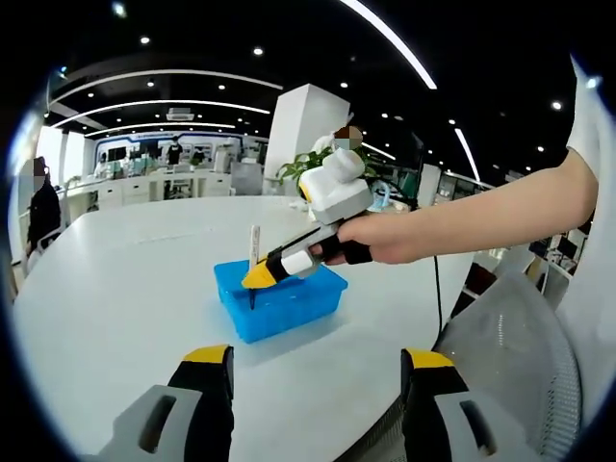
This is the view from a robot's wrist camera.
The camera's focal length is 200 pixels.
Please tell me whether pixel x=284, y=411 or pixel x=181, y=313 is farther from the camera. pixel x=181, y=313
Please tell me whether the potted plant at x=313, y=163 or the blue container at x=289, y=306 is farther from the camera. potted plant
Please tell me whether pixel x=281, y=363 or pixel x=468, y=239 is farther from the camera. pixel x=281, y=363
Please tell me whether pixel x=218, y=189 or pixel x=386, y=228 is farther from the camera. pixel x=218, y=189
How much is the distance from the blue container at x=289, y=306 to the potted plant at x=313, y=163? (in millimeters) 638
